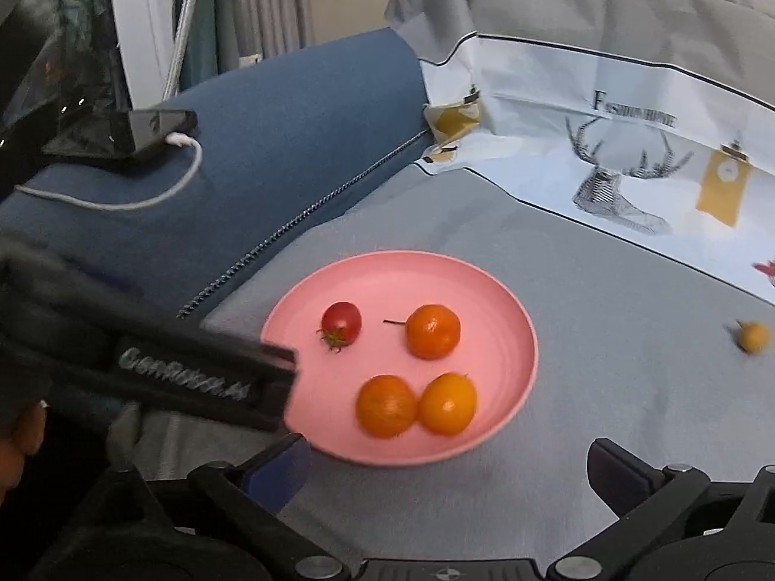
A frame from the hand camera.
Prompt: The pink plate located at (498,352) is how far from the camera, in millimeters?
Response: Estimated at 324 mm.

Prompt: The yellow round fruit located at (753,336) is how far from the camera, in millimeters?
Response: Estimated at 337 mm.

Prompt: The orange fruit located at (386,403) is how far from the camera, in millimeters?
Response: Estimated at 264 mm.

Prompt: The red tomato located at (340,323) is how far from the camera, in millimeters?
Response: Estimated at 318 mm.

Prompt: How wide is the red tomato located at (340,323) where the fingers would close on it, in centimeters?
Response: Just about 3.0 cm.

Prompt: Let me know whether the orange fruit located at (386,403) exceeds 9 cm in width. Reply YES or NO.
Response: NO

